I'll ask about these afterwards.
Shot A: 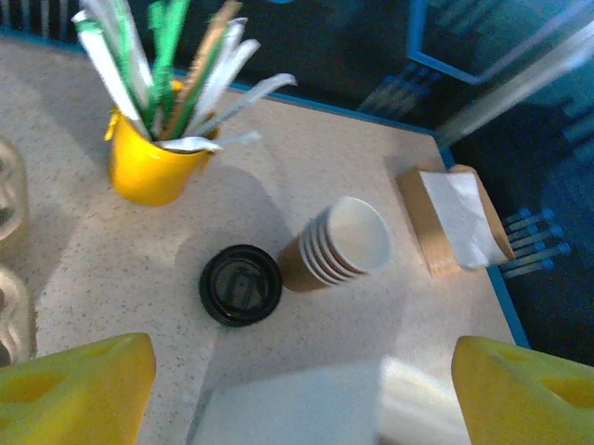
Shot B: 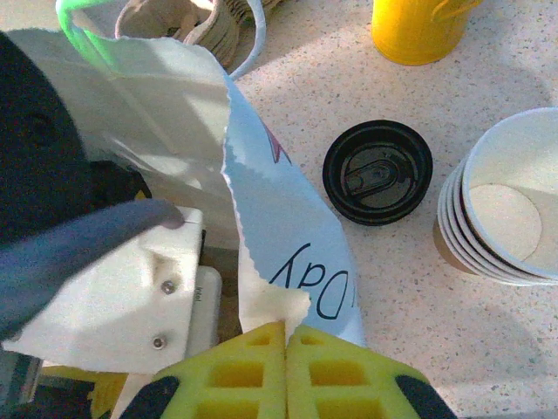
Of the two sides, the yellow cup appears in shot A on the left.
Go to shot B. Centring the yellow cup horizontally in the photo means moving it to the left.
